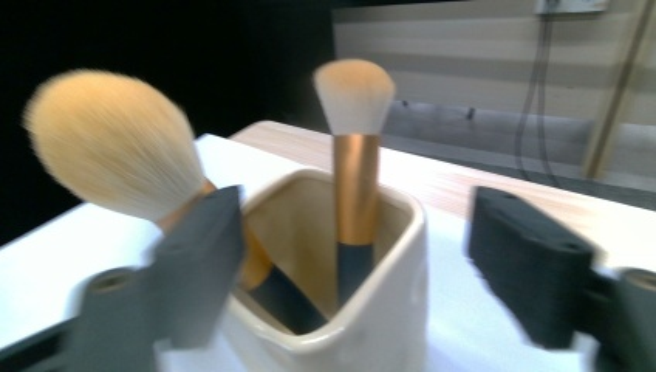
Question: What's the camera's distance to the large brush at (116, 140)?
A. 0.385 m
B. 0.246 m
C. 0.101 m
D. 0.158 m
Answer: C.

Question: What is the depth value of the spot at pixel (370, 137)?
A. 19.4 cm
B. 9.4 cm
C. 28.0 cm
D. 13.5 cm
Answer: D.

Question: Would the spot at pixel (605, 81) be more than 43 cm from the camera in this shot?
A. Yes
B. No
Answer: A.

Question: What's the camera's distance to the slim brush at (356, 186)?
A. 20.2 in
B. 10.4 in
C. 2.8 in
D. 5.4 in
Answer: D.

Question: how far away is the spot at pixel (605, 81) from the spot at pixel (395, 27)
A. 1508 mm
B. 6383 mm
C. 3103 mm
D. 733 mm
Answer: D.

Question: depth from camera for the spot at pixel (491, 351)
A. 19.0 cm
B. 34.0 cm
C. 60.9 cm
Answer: A.

